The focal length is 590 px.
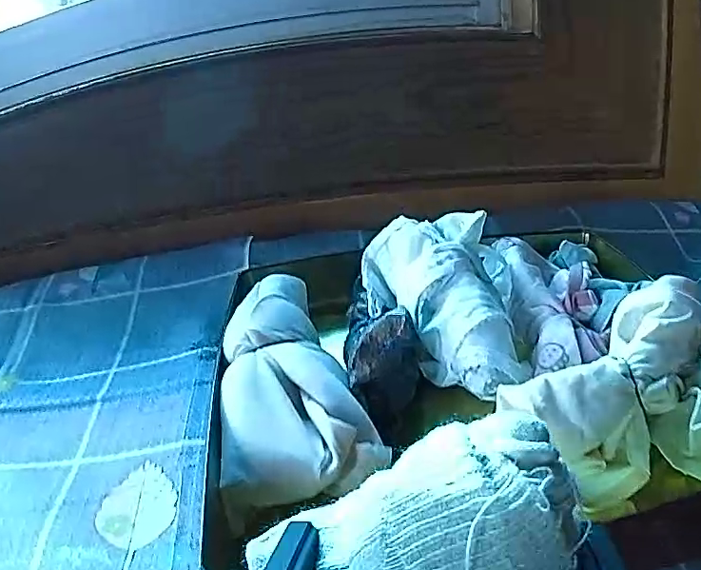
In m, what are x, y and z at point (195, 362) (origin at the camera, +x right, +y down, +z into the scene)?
(-0.117, 0.054, 0.426)

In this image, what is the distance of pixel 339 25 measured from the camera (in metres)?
0.583

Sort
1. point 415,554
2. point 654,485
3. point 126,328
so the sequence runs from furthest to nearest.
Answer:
point 126,328
point 654,485
point 415,554

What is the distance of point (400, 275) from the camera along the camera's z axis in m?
0.350

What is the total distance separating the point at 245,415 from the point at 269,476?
3.6 centimetres

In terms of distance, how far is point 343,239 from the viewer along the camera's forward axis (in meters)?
0.561

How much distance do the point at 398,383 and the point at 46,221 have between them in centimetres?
48.1

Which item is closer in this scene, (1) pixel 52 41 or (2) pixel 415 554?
(2) pixel 415 554

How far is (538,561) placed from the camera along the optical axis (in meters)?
0.086

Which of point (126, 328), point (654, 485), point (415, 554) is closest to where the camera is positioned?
point (415, 554)

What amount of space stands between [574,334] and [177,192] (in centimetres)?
43.0

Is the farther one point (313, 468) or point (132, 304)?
point (132, 304)

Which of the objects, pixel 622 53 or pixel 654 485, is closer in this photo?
pixel 654 485

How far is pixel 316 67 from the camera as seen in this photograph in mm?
544

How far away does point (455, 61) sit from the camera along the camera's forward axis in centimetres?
54.3

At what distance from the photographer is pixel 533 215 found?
0.571 m

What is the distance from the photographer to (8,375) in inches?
17.50

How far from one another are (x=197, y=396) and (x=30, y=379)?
0.563 ft

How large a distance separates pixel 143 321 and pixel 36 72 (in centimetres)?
36.1

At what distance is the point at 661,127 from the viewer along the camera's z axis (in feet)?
1.860

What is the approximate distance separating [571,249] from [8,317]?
520 millimetres

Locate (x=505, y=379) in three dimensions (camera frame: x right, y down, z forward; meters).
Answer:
(0.081, 0.049, 0.299)

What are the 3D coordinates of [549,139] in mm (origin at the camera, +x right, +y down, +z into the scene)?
(201, -157, 576)
